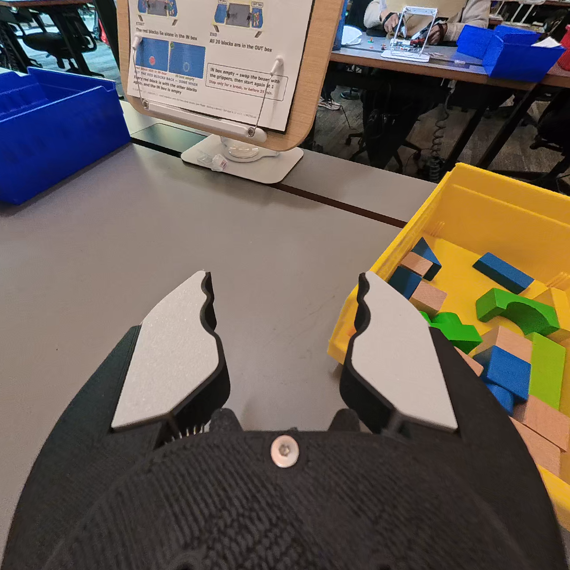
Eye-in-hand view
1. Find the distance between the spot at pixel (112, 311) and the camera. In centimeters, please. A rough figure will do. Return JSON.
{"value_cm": 27}
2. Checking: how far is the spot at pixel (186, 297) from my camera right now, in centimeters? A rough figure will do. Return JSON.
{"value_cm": 10}
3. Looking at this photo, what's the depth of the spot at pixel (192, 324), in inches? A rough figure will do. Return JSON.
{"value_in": 3}
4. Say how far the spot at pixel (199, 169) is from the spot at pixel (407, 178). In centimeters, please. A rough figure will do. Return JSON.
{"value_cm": 42}
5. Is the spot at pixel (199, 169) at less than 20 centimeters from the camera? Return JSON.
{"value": false}
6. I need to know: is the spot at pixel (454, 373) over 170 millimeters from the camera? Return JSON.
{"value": false}
